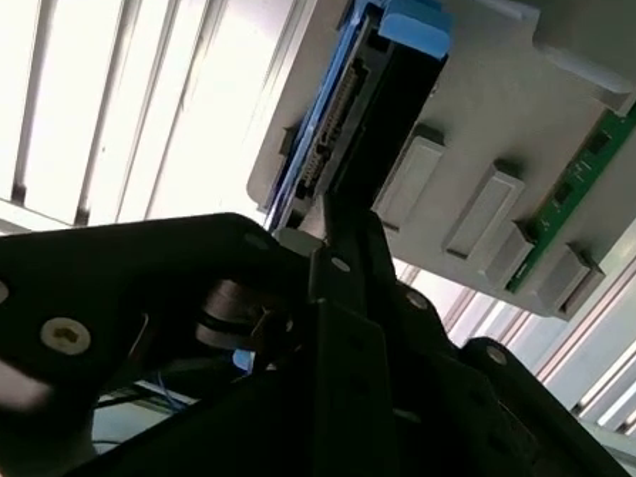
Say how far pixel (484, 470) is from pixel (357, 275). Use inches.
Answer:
It comes to 2.2in.
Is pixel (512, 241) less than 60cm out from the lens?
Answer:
yes
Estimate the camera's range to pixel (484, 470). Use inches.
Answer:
Its depth is about 3.0in.
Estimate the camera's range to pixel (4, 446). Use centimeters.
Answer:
Maybe 6.7cm.
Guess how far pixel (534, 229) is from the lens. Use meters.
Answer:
Around 0.312m.
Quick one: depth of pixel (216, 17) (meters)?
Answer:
Estimated at 0.288m.
